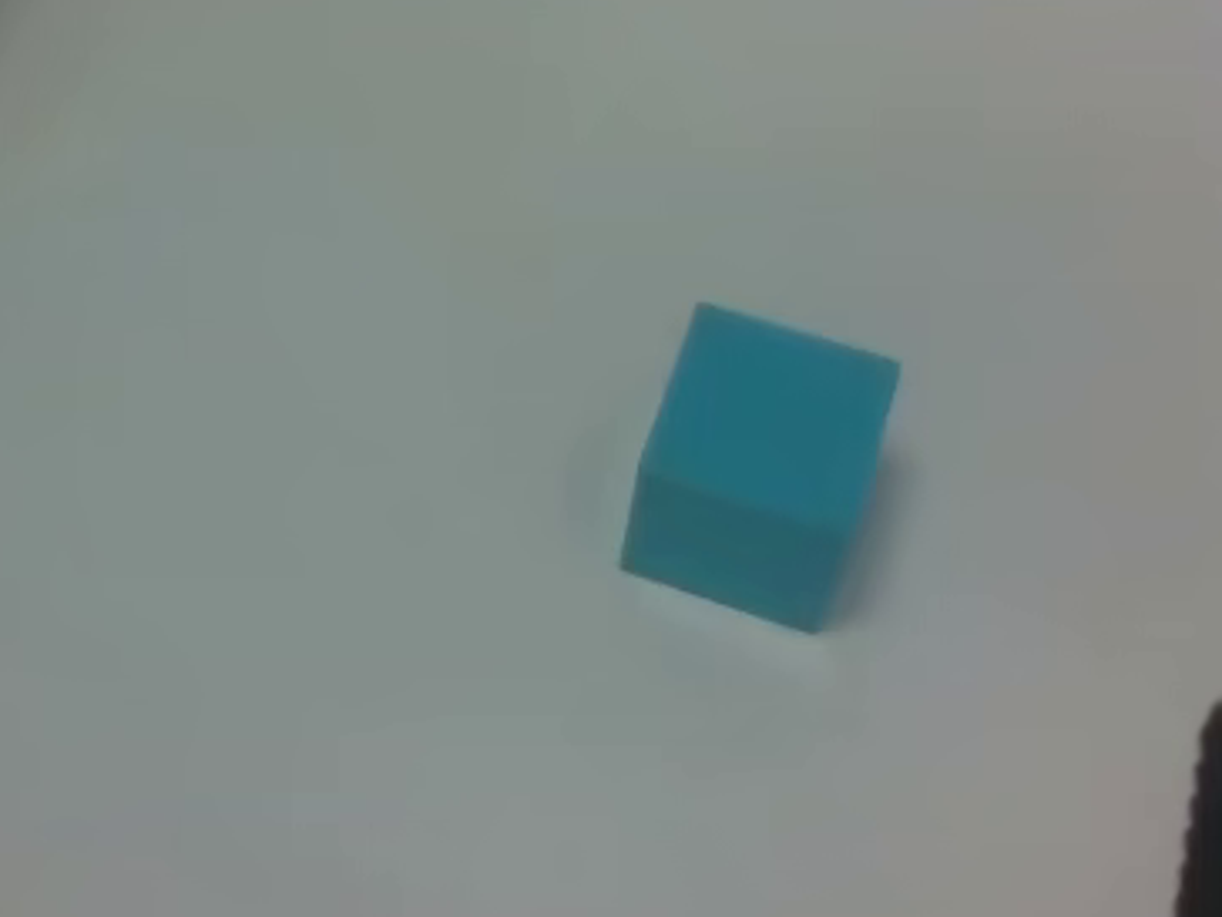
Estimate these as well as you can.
Question: is the cyan cube at <767, 434> thinner than 8 centimeters across
Answer yes or no.
Answer: Yes

Question: How far does the camera sit from the cyan cube at <767, 434>? Round it. Tell me briefly.
Answer: Measured from the camera, the cyan cube at <767, 434> is 40 centimeters away.

